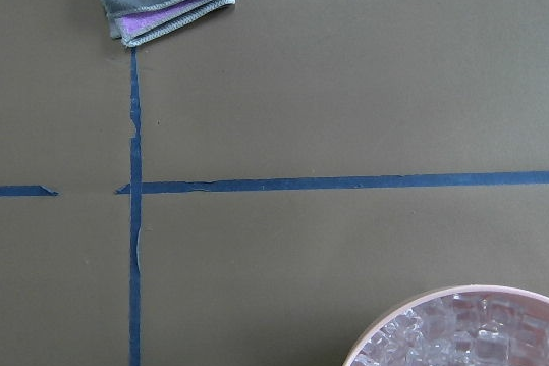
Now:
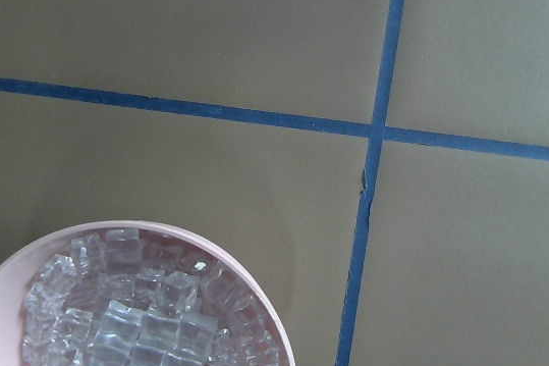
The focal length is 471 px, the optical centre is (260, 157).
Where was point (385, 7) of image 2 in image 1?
out of view
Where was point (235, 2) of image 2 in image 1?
[466, 82]
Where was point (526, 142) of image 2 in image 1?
out of view
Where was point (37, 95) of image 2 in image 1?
[301, 189]
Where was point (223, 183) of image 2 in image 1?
[484, 243]
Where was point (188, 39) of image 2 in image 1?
[429, 120]
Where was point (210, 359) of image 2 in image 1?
out of view
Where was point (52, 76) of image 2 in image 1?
[312, 171]
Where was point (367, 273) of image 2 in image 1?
out of view
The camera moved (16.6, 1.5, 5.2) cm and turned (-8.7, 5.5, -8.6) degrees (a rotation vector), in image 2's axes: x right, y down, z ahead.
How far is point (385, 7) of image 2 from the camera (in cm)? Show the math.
Same point in image 1: out of view, so can't triangulate
Estimated depth ~ 34.6 cm
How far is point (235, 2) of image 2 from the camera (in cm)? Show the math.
Same point in image 1: (466, 82)
Lens distortion: small
With the camera's turn undone = (466, 82) rotated by (8.7, -5.5, 8.6) degrees = (434, 40)
Disparity in x = 434 - 235 = 199 px
Pixels from centre = 434 - 260 = 174 px
Depth = (focal length * move right - pixels from centre * move ahead) / disparity = (471 * 16.6 - 174 * 5.2) / 199 = (7818.6 - 904.8) / 199 = 6913.8 / 199 = 34.7 cm
